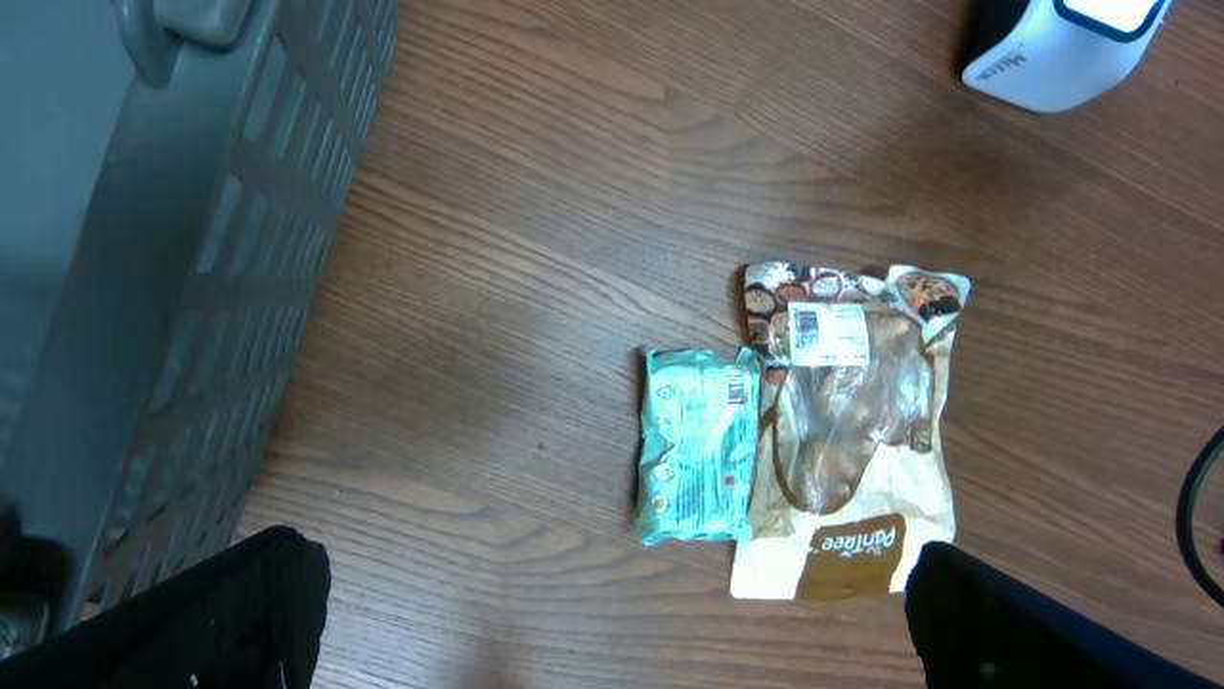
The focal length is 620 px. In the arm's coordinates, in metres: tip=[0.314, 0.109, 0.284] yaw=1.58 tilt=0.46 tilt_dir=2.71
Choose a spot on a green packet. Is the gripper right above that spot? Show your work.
Green packet: pixel (702, 385)
Spot straight below the gripper: (511, 381)
Offset right in the picture ≈ 0.115 m
Offset up in the picture ≈ -0.001 m
Picture right, in the arm's axes = (cos(yaw), sin(yaw)) = (cos(1.58), sin(1.58)) = (-0.009, 1.000)
Picture up, in the arm's axes = (-sin(yaw), cos(yaw)) = (-1.000, -0.009)
Move = offset right * picture right + offset up * picture up = 0.115 * (-0.009, 1.000) + (-0.001) * (-1.000, -0.009) = (0.000, 0.115) m
Goal = tip + move = (0.314, 0.109) + (0.000, 0.115) = (0.314, 0.224) m
Distance to move = sqrt(0.000^2 + 0.115^2) = 0.115 m
Lined up (within 0.02 m)? 0.115 >= 0.02, so no
